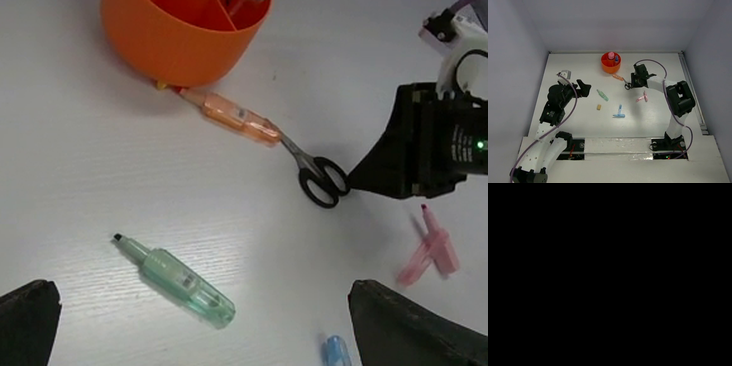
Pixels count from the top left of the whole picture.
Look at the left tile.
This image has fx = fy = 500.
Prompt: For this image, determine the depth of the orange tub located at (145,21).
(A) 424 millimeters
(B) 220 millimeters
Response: A

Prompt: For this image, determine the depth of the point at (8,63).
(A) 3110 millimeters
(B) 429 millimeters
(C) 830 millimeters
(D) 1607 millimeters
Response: B

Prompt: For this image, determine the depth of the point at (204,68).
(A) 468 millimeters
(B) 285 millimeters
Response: A

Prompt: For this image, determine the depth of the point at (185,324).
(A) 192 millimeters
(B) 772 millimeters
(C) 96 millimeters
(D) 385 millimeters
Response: D

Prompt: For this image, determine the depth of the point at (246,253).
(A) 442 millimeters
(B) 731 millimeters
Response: A

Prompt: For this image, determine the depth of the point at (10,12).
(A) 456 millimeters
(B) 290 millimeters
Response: A

